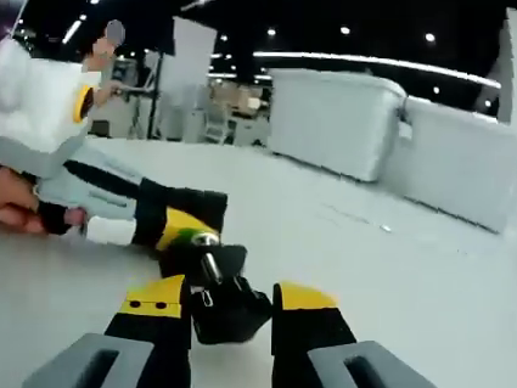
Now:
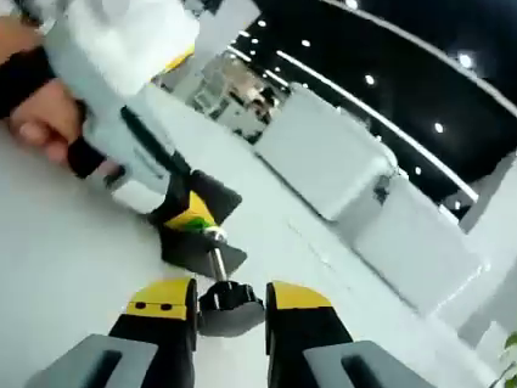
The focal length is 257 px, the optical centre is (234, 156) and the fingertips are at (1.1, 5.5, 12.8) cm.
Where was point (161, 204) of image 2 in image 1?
[135, 230]
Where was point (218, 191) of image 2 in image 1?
[196, 198]
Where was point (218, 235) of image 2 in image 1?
[208, 239]
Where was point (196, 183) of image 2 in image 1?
[168, 198]
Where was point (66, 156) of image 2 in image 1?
[40, 222]
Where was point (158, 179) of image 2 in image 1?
[123, 208]
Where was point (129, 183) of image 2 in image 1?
[91, 220]
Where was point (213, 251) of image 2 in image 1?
[205, 256]
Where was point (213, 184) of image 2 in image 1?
[186, 193]
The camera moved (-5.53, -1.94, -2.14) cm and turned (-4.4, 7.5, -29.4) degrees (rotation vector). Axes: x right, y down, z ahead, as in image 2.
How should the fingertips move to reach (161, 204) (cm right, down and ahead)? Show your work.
Same point in image 1: (135, 230)
Lens distortion: too large to triangulate
Depth ≈ 17.2 cm
Right of the camera ≈ -5.2 cm
Down from the camera ≈ 3.4 cm
From the fingertips = (right, down, depth) − fingertips = (-5.2, 3.4, 17.2) − (1.1, 5.5, 12.8) = (-6.3, -2.1, 4.4) cm
Between the fingers? no
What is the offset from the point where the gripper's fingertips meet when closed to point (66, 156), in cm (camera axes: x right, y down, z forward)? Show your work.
Same point in image 1: (40, 222)
Lens distortion: too large to triangulate
Depth ≈ 13.4 cm
Right of the camera ≈ -10.4 cm
Down from the camera ≈ 0.0 cm
From the fingertips = (right, down, depth) − fingertips = (-10.4, 0.0, 13.4) − (1.1, 5.5, 12.8) = (-11.5, -5.5, 0.6) cm
Between the fingers? no
